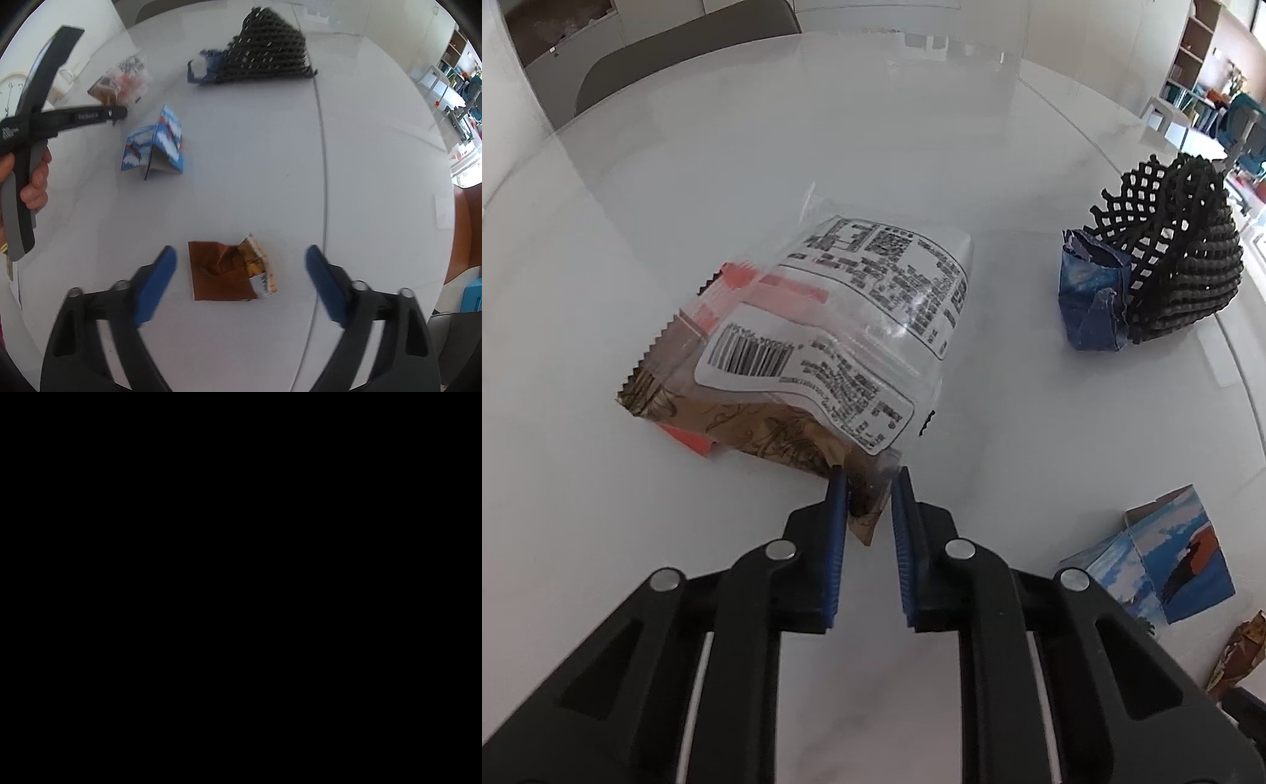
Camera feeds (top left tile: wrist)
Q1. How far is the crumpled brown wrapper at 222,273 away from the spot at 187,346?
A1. roughly 8.4 cm

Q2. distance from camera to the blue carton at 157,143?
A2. roughly 12.6 cm

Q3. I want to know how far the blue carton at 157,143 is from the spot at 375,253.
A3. roughly 20.2 cm

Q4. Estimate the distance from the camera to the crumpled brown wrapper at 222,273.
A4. roughly 12.1 cm

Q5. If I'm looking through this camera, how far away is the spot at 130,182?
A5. roughly 17.1 cm

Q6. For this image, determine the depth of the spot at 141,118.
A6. roughly 19.9 cm

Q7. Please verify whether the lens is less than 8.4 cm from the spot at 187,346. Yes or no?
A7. no

